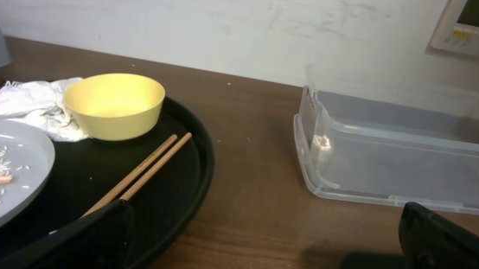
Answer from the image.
Name the horizontal side of the tray @ (95,162), as seen in the picture, where the gripper is. -> right
Which horizontal direction does the bowl @ (114,100) take toward the white napkin @ (26,103) in this image, right or left? -> left
Horizontally speaking, would a leftward step take the gripper away from the plate @ (20,140)? Reply YES or NO. -> NO
Does a forward move of 40 cm leave the gripper's fingertips short of the tray @ (95,162)? Reply YES or NO. -> NO
which way does the white napkin @ (26,103) move in the image to get to the tray @ (95,162), up or down? -> down
Considering only the image's vertical axis, to reach the tray @ (95,162), which way does the bowl @ (114,100) need to move? -> down
